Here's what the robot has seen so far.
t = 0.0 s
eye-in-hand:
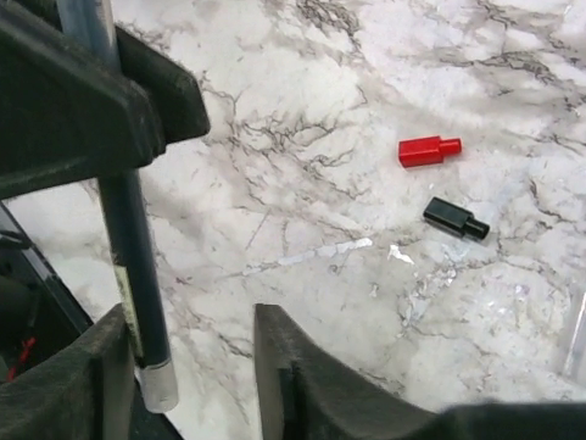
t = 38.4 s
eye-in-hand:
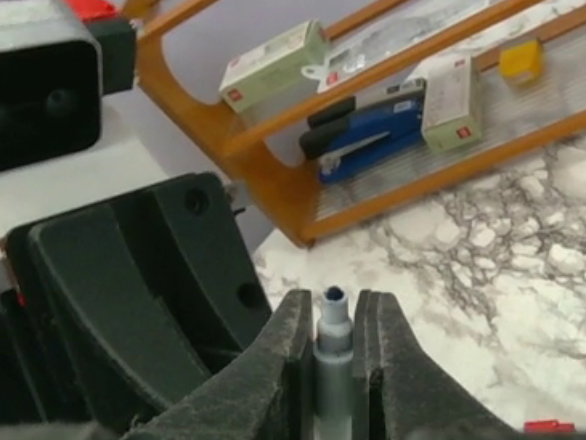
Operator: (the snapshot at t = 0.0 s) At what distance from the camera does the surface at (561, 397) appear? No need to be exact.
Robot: 0.25 meters
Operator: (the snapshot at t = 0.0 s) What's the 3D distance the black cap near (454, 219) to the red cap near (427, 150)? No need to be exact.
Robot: 0.05 meters
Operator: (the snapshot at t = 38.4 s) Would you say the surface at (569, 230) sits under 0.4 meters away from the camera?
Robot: nope
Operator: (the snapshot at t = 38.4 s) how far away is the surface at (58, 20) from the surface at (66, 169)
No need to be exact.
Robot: 0.04 meters
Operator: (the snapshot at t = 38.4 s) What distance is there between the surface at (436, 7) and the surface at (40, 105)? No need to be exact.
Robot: 0.49 meters
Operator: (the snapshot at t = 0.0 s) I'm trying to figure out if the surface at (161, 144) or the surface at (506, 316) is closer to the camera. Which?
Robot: the surface at (161, 144)
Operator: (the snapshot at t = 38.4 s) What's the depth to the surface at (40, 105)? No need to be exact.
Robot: 0.20 meters
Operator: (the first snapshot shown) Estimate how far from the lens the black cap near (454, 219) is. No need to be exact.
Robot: 0.30 meters
